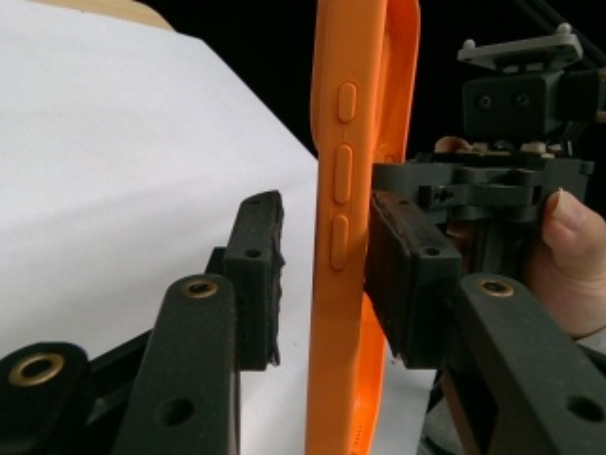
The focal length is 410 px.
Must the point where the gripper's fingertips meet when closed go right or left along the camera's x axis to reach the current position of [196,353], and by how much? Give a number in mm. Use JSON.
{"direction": "left", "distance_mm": 24}

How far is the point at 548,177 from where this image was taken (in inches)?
6.72

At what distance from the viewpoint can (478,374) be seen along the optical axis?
0.068 m

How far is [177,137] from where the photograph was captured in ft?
1.236

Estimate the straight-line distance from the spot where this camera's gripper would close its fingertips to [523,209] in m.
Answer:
0.094

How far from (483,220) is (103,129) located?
283 millimetres

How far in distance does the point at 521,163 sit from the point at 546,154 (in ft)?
0.065

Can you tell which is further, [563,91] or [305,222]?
[305,222]

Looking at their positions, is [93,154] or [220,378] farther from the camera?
[93,154]

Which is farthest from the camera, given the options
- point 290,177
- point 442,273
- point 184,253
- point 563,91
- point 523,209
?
point 290,177

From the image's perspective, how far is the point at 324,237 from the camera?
0.306 feet

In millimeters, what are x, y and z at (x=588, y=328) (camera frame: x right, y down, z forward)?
(153, 55, 221)

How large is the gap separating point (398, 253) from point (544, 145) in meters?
0.162

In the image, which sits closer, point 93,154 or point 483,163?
point 483,163

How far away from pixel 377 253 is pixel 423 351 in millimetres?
24

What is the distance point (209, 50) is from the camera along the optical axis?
1.850 ft

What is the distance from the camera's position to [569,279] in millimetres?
202

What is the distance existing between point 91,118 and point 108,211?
3.80 inches

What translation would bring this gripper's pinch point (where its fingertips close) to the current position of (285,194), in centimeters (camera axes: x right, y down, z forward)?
(-2.8, -3.7, 32.7)

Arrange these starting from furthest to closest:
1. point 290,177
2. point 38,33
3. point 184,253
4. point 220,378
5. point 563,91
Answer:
point 290,177
point 38,33
point 184,253
point 563,91
point 220,378

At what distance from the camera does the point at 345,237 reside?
0.093m

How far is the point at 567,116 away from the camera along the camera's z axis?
19.8cm

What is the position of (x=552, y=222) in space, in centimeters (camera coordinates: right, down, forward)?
(10.3, -0.2, 17.0)

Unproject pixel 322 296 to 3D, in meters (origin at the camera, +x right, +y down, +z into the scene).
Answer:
(0.005, 0.016, 0.098)

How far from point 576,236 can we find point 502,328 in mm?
141

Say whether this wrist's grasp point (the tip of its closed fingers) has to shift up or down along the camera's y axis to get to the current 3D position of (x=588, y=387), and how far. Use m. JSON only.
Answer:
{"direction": "down", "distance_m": 0.017}

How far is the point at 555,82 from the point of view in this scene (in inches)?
7.65
